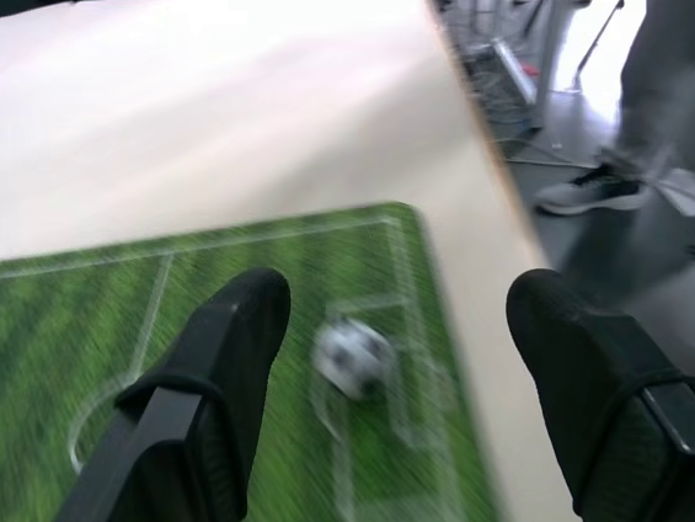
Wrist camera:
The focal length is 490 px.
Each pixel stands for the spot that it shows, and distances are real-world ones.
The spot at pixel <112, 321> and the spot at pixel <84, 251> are 65 millimetres apart.
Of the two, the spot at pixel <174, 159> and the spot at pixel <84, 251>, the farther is the spot at pixel <174, 159>.
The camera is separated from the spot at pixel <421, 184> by 247 millimetres.
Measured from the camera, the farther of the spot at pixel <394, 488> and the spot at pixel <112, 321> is the spot at pixel <112, 321>.
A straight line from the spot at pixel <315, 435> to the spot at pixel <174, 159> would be 223 millimetres long.
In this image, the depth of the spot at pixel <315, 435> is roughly 158 millimetres.
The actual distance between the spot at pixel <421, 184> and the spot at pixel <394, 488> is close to 152 millimetres.
